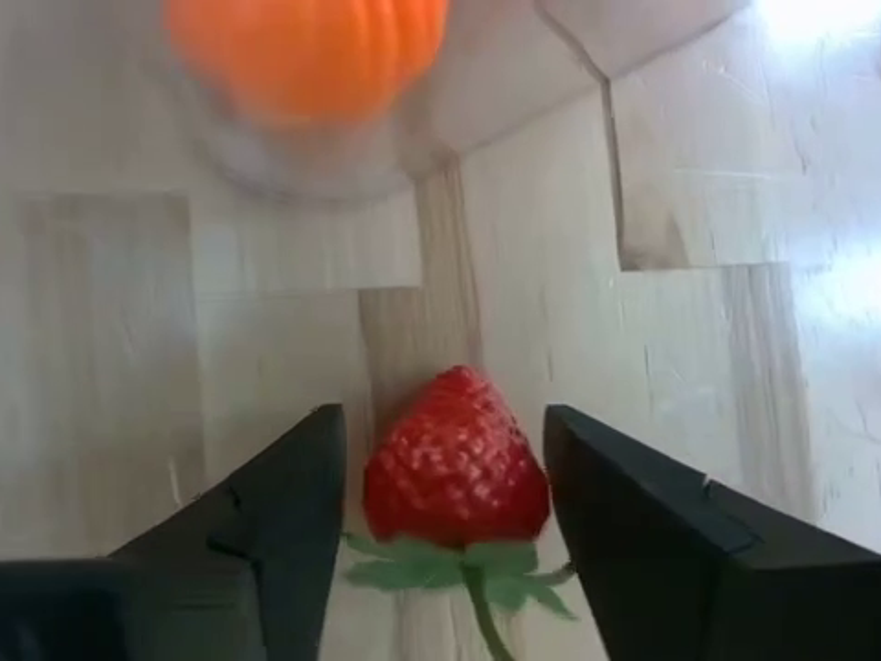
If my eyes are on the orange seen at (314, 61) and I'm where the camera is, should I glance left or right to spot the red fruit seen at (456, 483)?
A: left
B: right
B
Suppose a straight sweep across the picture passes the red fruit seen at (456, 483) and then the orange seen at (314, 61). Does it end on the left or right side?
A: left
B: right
A
